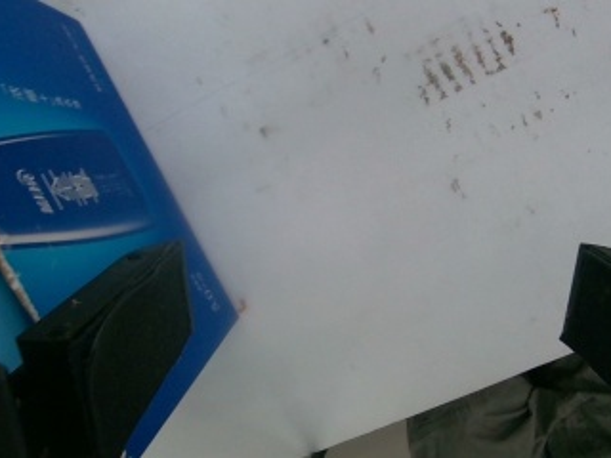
**Quick check: how far is the surface at (258, 109) from the surface at (18, 144)?**
15.1 cm

**So how far away from us is the surface at (254, 71) in this picture?**
29.7 cm

**distance camera the surface at (434, 84)**
28.5 cm

**The surface at (18, 144) nearer to the lens than the surface at (417, 212)? Answer yes or no.**
yes

**How far into the scene is the surface at (191, 262), counting from the camera?**
30.3 cm

**Need depth of the surface at (258, 109) from the camera.**
30.2 cm

